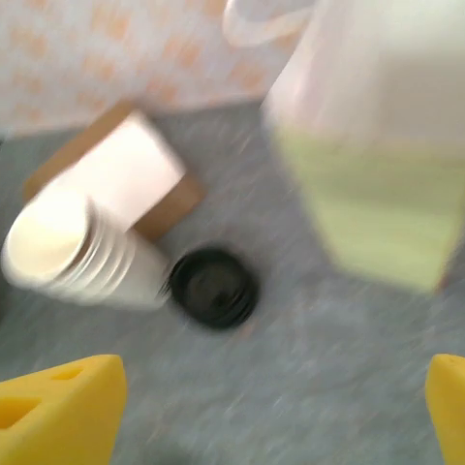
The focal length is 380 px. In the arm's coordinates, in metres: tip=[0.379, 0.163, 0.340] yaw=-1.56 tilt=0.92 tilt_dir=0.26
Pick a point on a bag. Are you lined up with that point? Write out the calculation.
Bag: at (396, 174)
Spot straight below the gripper: (376, 393)
Offset right in the image ~ 0.039 m
Offset up in the image ~ 0.098 m
Image right, in the arm's axes = (cos(yaw), sin(yaw)) = (cos(-1.56), sin(-1.56)) = (0.011, -1.000)
Image up, in the arm's axes = (-sin(yaw), cos(yaw)) = (1.000, 0.011)
Move = offset right * image right + offset up * image up = 0.039 * (0.011, -1.000) + 0.098 * (1.000, 0.011) = (0.098, -0.038) m
New position = tip + move = (0.379, 0.163) + (0.098, -0.038) = (0.477, 0.125) m
Length of the move = sqrt(0.098**2 + (-0.038)**2) = 0.105 m
Lined up (within 0.02 m)? 0.105 >= 0.02, so no
